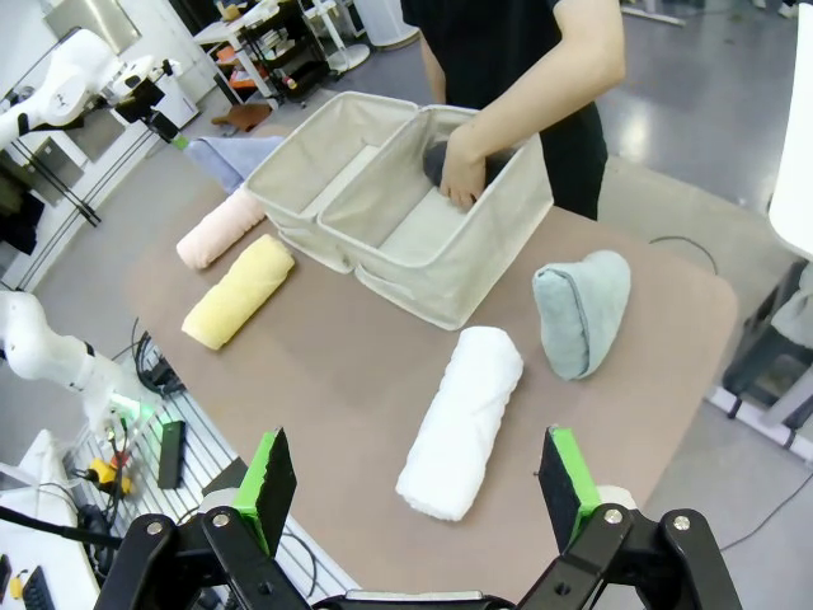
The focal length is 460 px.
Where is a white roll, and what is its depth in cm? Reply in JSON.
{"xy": [441, 477], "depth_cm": 46.2}
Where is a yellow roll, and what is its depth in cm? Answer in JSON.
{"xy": [261, 270], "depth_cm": 74.7}
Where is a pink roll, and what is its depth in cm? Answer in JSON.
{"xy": [233, 219], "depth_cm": 87.2}
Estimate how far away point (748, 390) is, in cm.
118.3
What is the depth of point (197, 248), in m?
0.856
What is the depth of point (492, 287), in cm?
64.7
